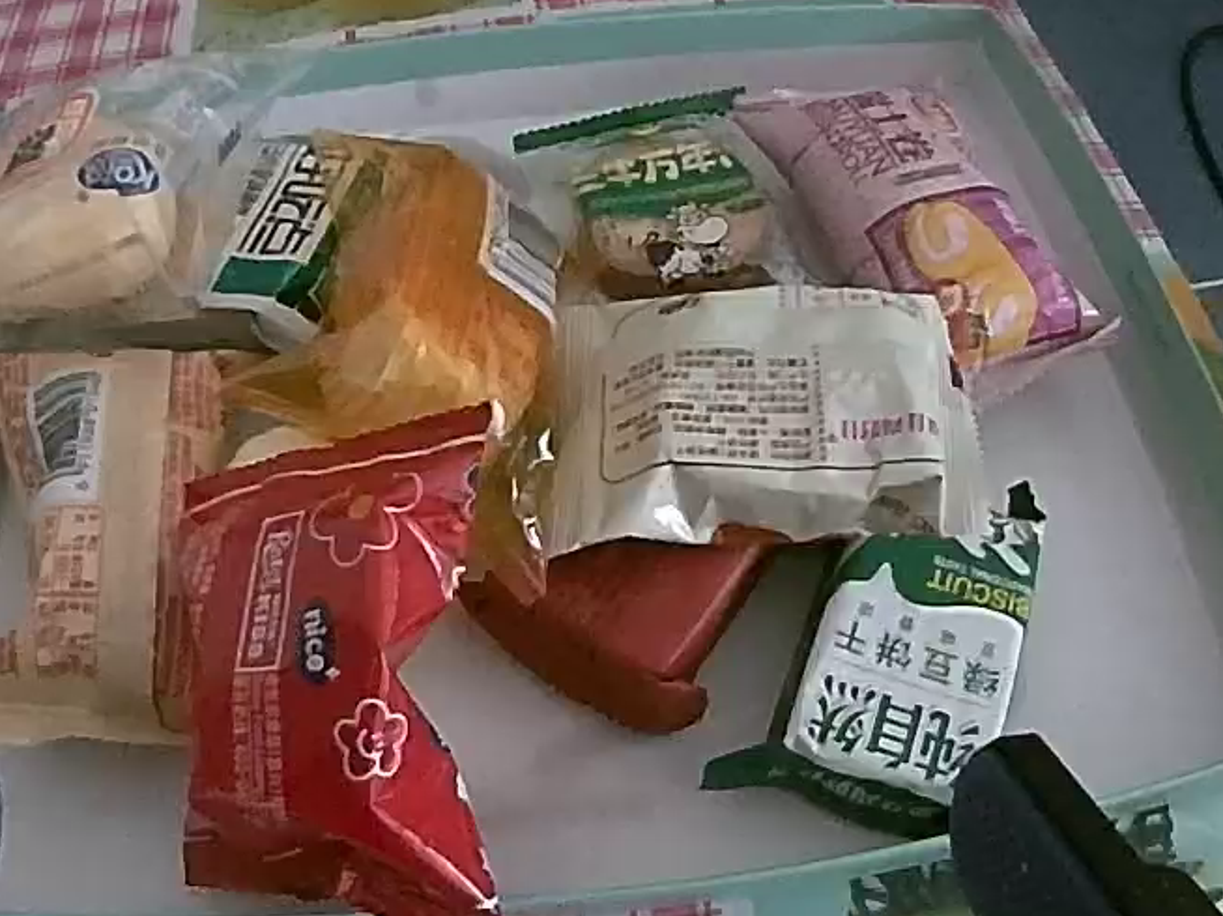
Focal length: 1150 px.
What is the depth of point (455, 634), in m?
0.240
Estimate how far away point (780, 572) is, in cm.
24.0
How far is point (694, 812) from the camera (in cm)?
21.3
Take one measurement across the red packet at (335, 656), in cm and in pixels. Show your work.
Actual size ≈ 7.9 cm
Endpoints: (333, 445), (338, 899)
Apparent size = sqrt((338 - 333)^2 + (899 - 445)^2) = 454 px
